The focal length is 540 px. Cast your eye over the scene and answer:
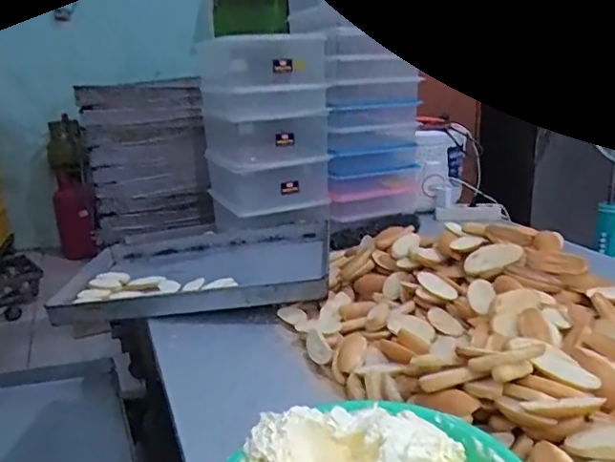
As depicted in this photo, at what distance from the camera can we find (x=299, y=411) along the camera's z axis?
0.573m

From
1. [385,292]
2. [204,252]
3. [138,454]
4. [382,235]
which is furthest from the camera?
[138,454]

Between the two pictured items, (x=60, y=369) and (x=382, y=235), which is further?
(x=60, y=369)

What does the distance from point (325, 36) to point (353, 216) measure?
0.487 metres

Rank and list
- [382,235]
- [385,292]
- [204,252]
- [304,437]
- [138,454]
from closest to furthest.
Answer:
[304,437], [385,292], [382,235], [204,252], [138,454]

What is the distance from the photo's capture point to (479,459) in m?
0.562

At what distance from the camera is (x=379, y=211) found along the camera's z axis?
153.6 cm

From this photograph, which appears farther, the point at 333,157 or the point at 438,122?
the point at 438,122

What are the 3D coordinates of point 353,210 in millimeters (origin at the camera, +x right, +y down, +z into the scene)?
(131, -58, 1530)

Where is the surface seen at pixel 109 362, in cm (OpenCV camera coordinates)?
(-58.5, 38.7, 159.8)

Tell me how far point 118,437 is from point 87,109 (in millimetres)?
924

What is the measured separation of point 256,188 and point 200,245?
208 millimetres

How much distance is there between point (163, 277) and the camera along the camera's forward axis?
1240 millimetres

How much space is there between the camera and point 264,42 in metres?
1.634

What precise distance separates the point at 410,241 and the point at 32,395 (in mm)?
1106

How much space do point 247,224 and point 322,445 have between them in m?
0.899

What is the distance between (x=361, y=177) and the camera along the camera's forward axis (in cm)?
150.4

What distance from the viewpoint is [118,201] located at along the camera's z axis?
1698 millimetres

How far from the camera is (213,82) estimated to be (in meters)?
1.579

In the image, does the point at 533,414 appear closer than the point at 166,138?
Yes

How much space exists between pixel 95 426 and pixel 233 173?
0.791 metres

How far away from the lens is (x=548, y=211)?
1.927m

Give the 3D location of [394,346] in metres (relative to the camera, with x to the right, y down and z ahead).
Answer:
(0.139, 0.185, 0.863)
